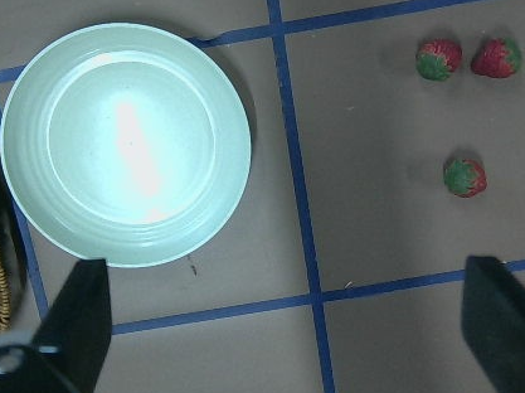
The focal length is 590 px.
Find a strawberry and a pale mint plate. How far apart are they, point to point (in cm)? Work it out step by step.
Strawberry: pixel (438, 58), depth ≈ 44.3 cm
Pale mint plate: pixel (125, 129), depth ≈ 47.6 cm
Gap across the image ≈ 24.8 cm
Depth gap = 47.6 - 44.3 = 3.3 cm
Straight-line distance = √(gap across the image² + depth gap²) = √(24.8² + 3.3²) = 25.0 cm
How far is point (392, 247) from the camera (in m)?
0.506
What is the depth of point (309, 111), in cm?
48.1
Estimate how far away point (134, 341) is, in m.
0.523
